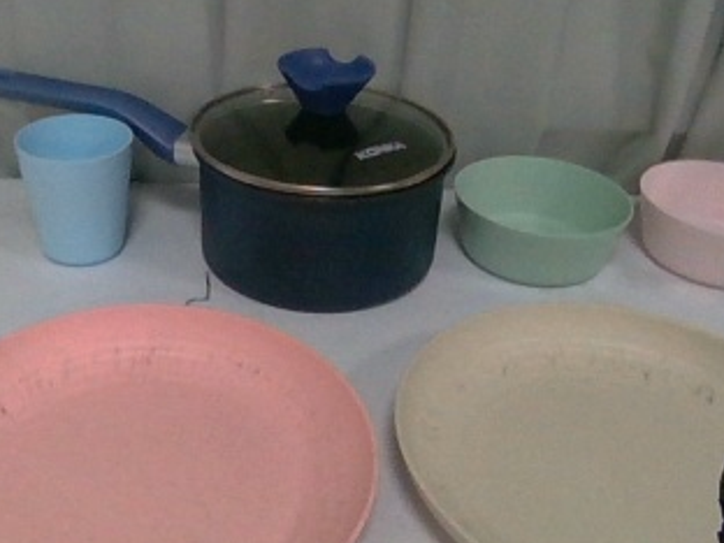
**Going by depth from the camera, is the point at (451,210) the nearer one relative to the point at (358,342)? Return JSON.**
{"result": false}

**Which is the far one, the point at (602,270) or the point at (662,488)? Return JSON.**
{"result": "point at (602,270)"}

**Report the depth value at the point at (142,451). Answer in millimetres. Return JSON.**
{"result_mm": 456}

